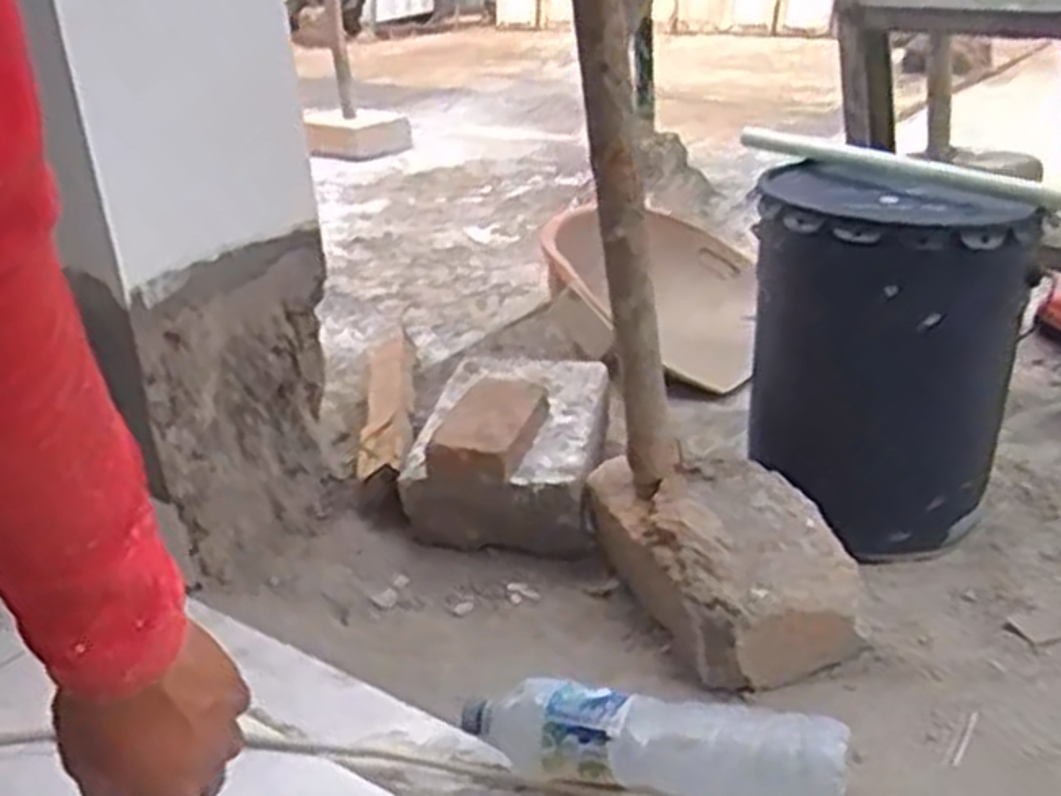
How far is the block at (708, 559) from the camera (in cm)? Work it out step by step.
Edges: (615, 455), (783, 686)
Real span ≈ 28.4 cm
Span in pixels = √((783 − 615)² + (686 − 455)²) = 286 px
Focal length ≈ 1130 px
Distance from the camera = focal length × real span ÷ span in pixels = 1130 × 28.4 ÷ 286 = 112.2 cm
